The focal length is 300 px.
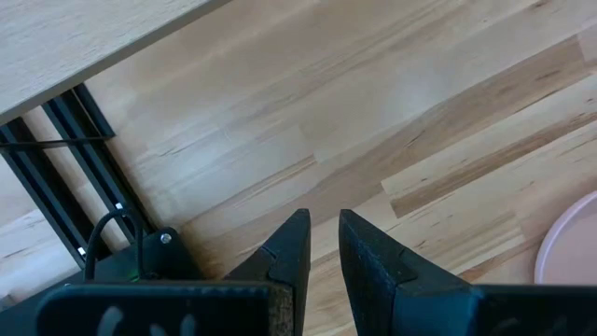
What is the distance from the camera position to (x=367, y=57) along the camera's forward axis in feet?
0.935

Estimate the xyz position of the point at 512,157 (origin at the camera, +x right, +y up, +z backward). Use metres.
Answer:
(0.217, 0.014, -0.306)

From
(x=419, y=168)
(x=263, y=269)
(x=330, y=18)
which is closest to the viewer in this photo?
(x=263, y=269)

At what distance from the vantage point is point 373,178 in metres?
0.303

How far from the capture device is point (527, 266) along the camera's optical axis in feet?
1.067

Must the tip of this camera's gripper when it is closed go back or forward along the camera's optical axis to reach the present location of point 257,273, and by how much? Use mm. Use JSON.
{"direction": "back", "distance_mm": 48}

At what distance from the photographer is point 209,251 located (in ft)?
1.011

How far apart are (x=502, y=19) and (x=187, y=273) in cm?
38.5

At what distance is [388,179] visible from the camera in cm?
30.4

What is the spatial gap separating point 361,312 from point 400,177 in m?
0.238

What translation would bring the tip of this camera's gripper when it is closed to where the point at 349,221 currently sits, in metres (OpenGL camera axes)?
(0.005, 0.003, 0.014)

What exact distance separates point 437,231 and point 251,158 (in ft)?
0.677

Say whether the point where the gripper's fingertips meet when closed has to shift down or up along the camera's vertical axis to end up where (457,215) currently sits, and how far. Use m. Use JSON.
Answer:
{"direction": "down", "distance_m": 0.027}

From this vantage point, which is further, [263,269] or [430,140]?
[430,140]

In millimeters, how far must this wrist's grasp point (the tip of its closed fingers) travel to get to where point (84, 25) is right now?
137

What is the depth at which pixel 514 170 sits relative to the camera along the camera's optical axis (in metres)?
0.308

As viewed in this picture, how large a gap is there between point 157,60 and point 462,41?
288 mm

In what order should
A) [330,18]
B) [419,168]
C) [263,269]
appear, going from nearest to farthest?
[263,269]
[330,18]
[419,168]

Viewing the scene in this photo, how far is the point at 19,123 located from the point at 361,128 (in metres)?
0.318

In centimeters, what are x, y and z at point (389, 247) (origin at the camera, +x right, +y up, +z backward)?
(2.2, -1.9, -7.5)

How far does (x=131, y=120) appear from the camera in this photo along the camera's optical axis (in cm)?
28.6

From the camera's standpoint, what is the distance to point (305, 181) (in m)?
0.301

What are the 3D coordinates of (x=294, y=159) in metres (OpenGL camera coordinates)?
(-0.006, 0.011, -0.297)

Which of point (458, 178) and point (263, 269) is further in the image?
point (458, 178)

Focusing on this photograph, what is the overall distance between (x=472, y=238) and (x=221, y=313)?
345mm

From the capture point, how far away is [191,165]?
11.58 inches

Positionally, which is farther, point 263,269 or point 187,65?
point 187,65
